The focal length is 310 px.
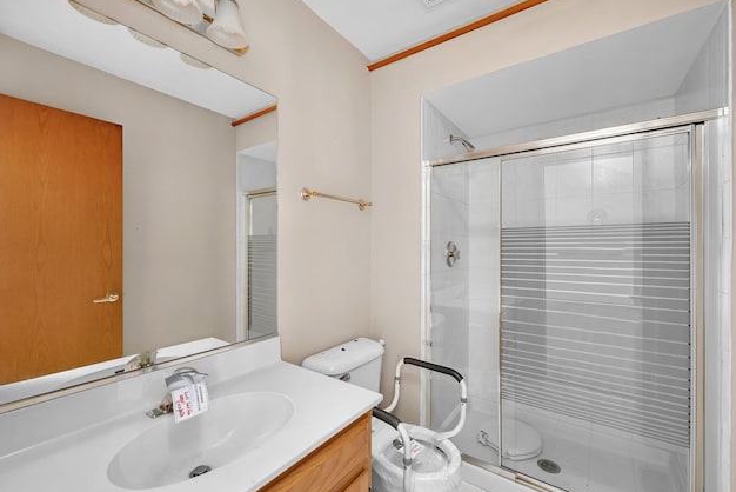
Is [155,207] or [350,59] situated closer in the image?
[155,207]

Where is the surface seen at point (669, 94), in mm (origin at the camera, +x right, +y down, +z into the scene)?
(1727, -865, 1793)

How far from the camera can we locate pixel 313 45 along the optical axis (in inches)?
61.2

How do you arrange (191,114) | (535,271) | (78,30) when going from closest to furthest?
(78,30) → (191,114) → (535,271)

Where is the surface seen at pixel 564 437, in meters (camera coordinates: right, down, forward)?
(1.04, 1.01, 1.65)

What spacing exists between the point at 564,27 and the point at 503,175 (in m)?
0.70

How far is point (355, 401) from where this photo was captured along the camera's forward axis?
3.23ft

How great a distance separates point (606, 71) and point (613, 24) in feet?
1.05

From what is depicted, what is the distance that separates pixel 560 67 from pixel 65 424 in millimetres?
2300

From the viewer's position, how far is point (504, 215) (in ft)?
5.98

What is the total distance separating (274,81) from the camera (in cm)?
136

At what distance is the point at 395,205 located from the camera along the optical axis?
6.15 ft

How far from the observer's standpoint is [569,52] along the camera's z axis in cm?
142

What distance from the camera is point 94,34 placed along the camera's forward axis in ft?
2.87

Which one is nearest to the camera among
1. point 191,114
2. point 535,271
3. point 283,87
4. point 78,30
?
point 78,30

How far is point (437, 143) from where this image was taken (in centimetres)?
196

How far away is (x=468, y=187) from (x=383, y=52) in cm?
96

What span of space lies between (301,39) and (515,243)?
151 centimetres

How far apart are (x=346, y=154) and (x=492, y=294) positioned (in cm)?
119

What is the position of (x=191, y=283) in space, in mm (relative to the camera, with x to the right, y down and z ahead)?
(-620, 130, 1094)

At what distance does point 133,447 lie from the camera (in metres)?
0.79

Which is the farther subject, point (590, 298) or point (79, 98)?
point (590, 298)
